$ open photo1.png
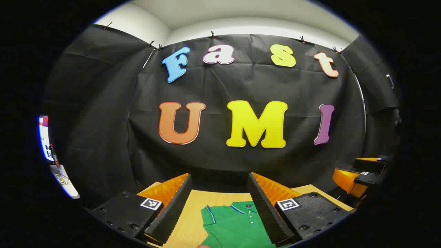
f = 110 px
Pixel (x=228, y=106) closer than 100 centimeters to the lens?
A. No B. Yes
B

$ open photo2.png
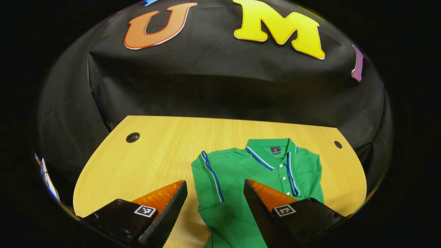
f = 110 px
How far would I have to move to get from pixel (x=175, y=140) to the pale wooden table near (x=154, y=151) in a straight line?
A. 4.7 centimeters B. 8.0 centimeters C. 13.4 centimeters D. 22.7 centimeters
B

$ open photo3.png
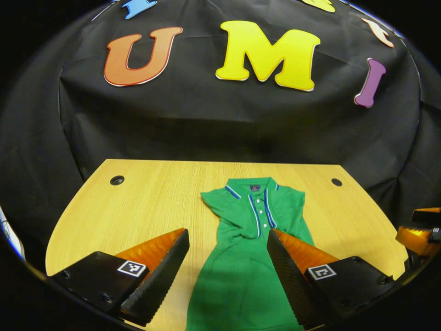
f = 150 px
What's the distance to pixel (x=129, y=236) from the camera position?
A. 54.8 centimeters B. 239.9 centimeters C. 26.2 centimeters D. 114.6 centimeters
C

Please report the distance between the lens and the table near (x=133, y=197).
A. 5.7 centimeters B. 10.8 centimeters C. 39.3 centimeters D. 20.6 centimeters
C

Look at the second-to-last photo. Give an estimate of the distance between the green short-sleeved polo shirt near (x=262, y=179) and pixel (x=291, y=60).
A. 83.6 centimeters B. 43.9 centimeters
B

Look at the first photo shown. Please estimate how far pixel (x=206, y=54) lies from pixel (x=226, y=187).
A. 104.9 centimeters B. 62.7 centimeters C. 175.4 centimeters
A

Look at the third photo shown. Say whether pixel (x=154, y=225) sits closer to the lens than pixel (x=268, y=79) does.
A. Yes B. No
A

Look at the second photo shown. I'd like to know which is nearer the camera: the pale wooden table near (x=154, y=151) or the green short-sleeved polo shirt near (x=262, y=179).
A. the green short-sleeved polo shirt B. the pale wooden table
A

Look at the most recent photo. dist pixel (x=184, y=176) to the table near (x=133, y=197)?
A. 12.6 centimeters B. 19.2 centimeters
B

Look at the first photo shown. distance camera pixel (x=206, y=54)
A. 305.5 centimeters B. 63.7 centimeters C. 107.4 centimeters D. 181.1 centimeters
B

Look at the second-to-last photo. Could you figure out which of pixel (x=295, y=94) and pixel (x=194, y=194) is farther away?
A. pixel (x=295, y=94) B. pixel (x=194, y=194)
A

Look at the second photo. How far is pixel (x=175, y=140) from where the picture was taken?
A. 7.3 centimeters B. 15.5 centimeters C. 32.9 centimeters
C

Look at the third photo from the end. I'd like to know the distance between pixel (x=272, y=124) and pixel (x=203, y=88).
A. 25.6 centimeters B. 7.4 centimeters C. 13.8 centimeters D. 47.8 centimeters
D

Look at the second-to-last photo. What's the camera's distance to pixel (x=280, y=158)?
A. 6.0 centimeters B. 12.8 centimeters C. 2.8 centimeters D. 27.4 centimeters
D

